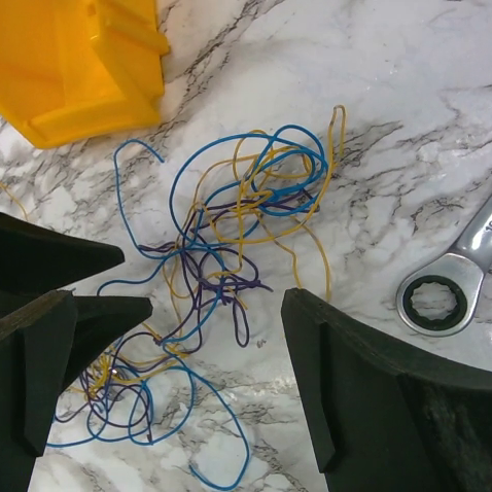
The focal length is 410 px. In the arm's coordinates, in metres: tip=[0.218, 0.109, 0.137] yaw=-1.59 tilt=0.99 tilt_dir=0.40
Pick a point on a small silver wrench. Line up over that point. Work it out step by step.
Small silver wrench: at (460, 270)
Spot straight below the gripper: (289, 276)
Gap right in the picture: about 0.091 m
Gap up in the picture: about 0.007 m
Picture right, in the arm's axes = (cos(yaw), sin(yaw)) = (cos(-1.59), sin(-1.59)) = (-0.019, -1.000)
Picture up, in the arm's axes = (-sin(yaw), cos(yaw)) = (1.000, -0.019)
Move = gap right * picture right + gap up * picture up = 0.091 * (-0.019, -1.000) + 0.007 * (1.000, -0.019) = (0.005, -0.091) m
New position = tip + move = (0.218, 0.109) + (0.005, -0.091) = (0.223, 0.018) m
Length of the move = sqrt(0.005^2 + (-0.091)^2) = 0.091 m
Lined up before moving (within 0.02 m)? 0.091 >= 0.02, so no
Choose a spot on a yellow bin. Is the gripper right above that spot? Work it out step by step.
Yellow bin: at (69, 67)
Spot straight below the gripper: (289, 276)
Gap right in the picture: about -0.179 m
Gap up in the picture: about 0.171 m
Picture right, in the arm's axes = (cos(yaw), sin(yaw)) = (cos(-1.59), sin(-1.59)) = (-0.019, -1.000)
Picture up, in the arm's axes = (-sin(yaw), cos(yaw)) = (1.000, -0.019)
Move = gap right * picture right + gap up * picture up = -0.179 * (-0.019, -1.000) + 0.171 * (1.000, -0.019) = (0.174, 0.176) m
New position = tip + move = (0.218, 0.109) + (0.174, 0.176) = (0.392, 0.285) m
Length of the move = sqrt(0.174^2 + 0.176^2) = 0.247 m
Lined up (within 0.02 m)? 0.247 >= 0.02, so no
